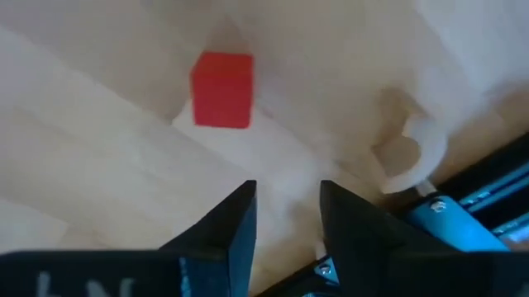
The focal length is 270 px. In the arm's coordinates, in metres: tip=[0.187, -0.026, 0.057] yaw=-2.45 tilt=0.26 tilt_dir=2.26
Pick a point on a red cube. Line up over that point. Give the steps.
Red cube: pixel (223, 70)
Spot straight below the gripper: (281, 110)
Error right in the picture ≈ -0.031 m
Error up in the picture ≈ 0.035 m
Picture right, in the arm's axes = (cos(yaw), sin(yaw)) = (cos(-2.45), sin(-2.45)) = (-0.770, -0.638)
Picture up, in the arm's axes = (-sin(yaw), cos(yaw)) = (0.638, -0.770)
Move = error right × picture right + error up × picture up = -0.031 × (-0.770, -0.638) + 0.035 × (0.638, -0.770) = (0.046, -0.007) m
Goal = tip + move = (0.187, -0.026) + (0.046, -0.007) = (0.233, -0.033) m
Distance to move = √(0.046² + (-0.007)²) = 0.047 m
Lined up to begin with (within 0.02 m)? 0.047 ≥ 0.02, so no
